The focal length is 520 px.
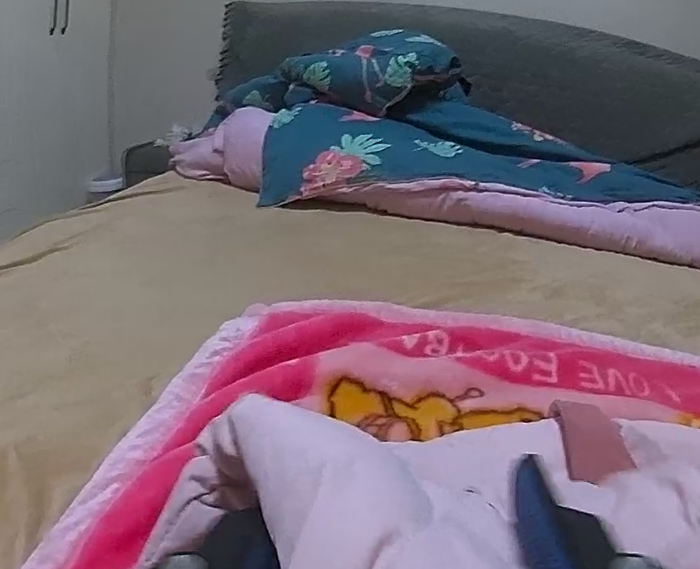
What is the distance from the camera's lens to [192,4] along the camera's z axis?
2108 millimetres

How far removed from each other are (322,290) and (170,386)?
1.073 ft

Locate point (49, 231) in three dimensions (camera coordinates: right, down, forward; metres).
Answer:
(-0.652, -0.130, 0.979)

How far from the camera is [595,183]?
112.0 cm

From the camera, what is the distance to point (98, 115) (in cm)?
235.5

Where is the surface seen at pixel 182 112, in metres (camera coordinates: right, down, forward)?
(-0.817, -0.837, 2.305)

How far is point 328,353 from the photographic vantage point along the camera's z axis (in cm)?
50.2

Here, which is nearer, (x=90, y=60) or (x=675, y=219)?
(x=675, y=219)

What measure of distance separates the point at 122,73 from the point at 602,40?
2224mm

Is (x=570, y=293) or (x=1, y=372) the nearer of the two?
(x=1, y=372)

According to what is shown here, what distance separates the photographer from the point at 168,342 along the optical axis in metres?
0.584

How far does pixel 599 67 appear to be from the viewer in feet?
5.363

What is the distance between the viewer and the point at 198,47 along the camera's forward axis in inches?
85.50

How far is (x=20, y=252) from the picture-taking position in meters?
0.855

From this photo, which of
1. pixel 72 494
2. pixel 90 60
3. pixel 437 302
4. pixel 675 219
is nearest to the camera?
pixel 72 494

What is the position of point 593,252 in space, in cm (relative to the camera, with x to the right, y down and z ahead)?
(51.5, -7.8, 101.3)

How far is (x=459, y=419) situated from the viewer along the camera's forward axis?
43.9 centimetres

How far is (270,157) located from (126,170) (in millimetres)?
1125

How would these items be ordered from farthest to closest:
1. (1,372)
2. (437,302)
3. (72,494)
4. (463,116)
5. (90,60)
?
(90,60) > (463,116) > (437,302) > (1,372) > (72,494)

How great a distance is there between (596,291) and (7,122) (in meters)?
2.251

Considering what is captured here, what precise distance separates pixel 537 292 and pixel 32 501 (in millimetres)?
737

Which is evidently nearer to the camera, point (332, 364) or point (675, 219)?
point (332, 364)

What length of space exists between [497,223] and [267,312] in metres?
0.647
